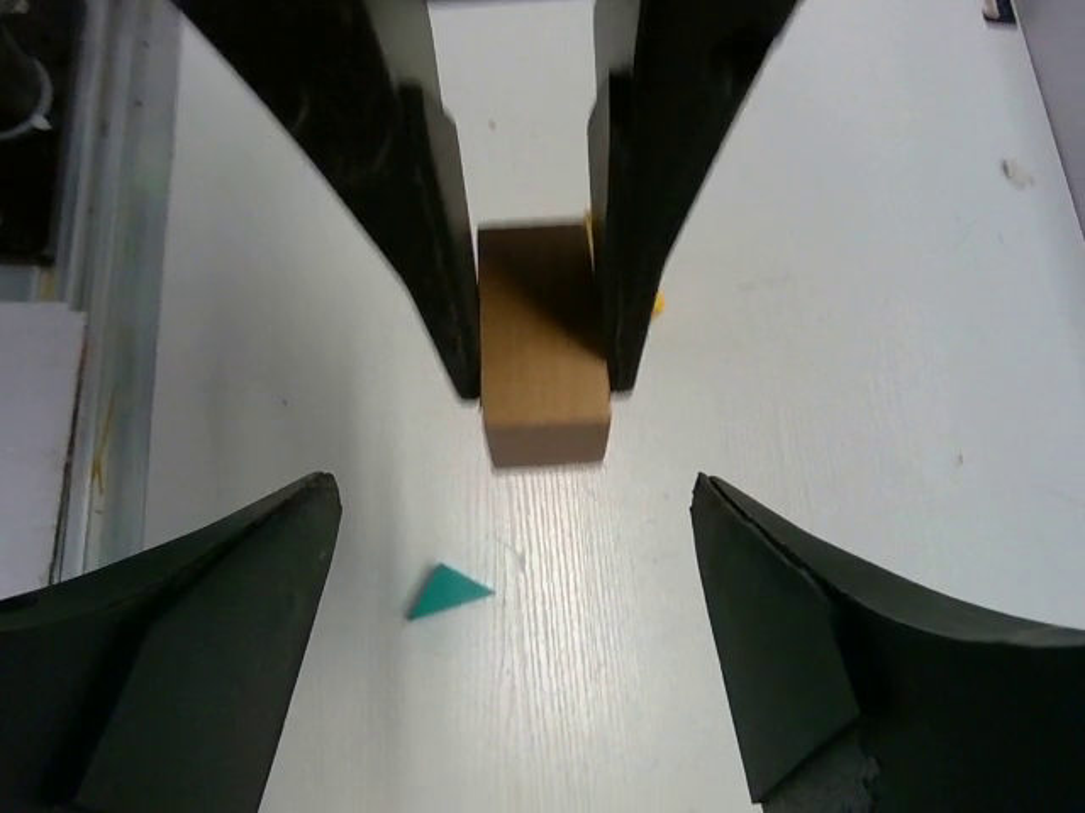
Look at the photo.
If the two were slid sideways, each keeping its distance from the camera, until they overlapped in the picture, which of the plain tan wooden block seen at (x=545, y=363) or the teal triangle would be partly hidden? the teal triangle
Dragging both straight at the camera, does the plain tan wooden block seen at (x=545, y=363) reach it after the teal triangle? no
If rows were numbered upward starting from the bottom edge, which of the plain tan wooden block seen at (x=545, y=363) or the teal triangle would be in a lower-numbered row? the teal triangle
